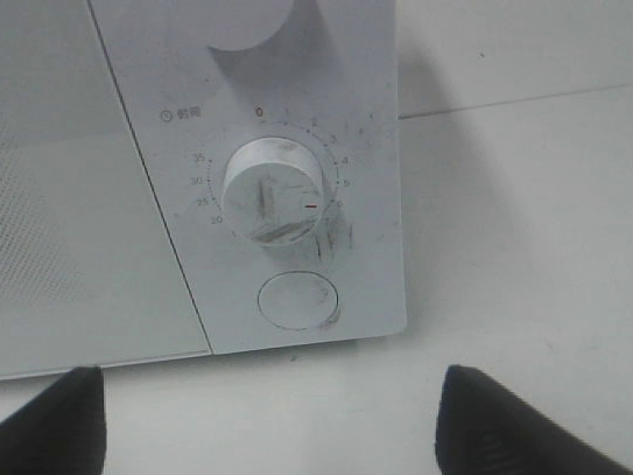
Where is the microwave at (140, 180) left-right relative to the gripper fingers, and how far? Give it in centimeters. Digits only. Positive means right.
-4.7

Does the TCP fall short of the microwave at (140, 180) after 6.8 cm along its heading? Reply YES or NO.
YES

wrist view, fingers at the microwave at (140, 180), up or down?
up

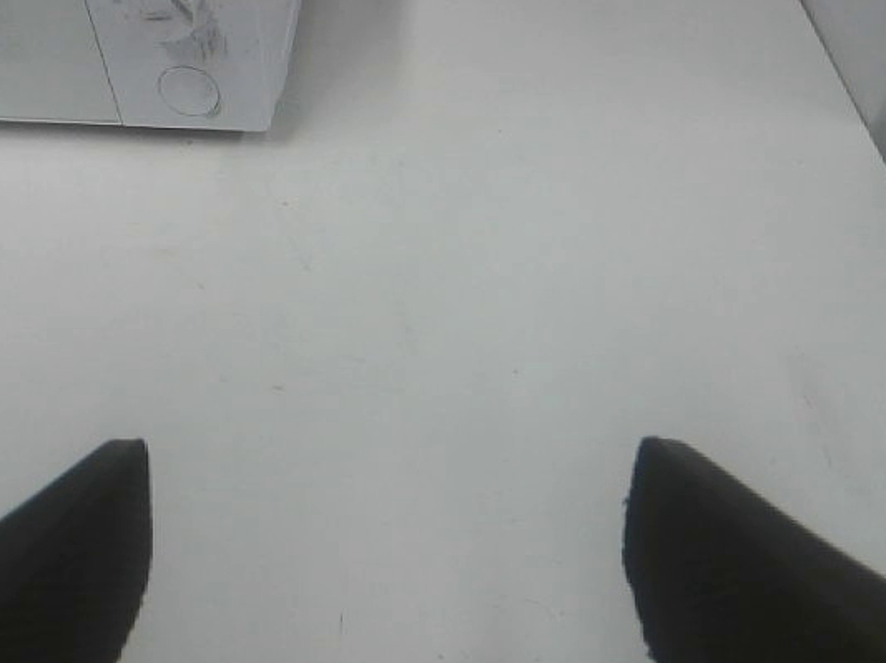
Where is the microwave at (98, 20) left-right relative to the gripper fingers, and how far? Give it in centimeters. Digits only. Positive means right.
-15.4

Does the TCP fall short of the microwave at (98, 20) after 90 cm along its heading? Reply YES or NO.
NO

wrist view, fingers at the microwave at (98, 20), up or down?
up

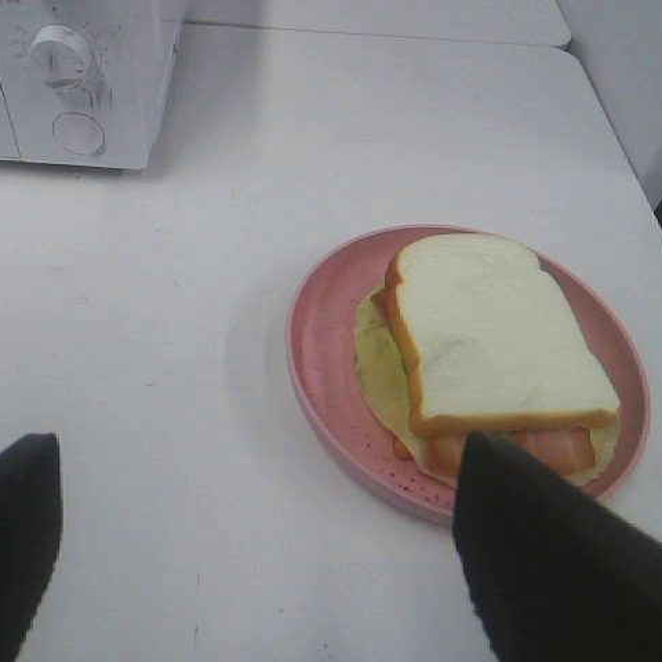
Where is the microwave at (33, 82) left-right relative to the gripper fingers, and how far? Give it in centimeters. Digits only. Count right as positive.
-14.3

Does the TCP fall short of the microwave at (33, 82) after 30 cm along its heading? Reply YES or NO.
YES

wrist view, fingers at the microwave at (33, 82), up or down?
up

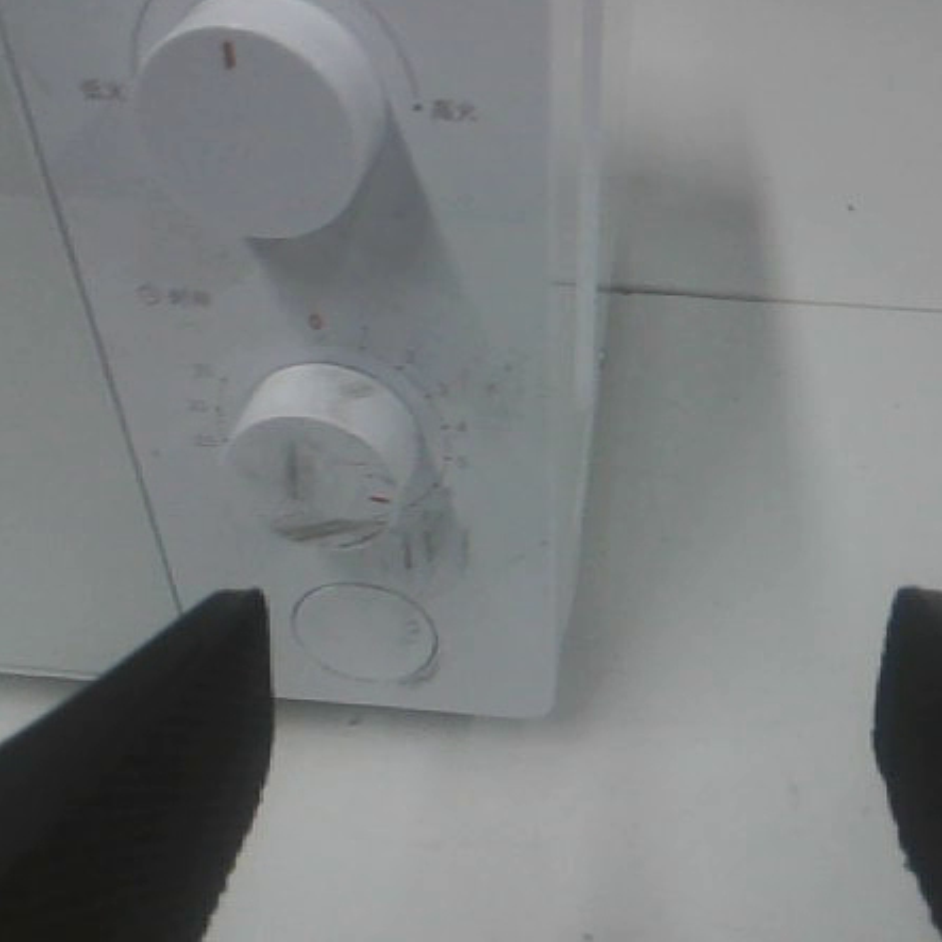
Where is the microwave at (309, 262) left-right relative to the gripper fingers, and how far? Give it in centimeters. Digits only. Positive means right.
-4.8

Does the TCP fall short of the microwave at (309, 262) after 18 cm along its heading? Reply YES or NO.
NO

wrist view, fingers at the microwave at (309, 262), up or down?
up

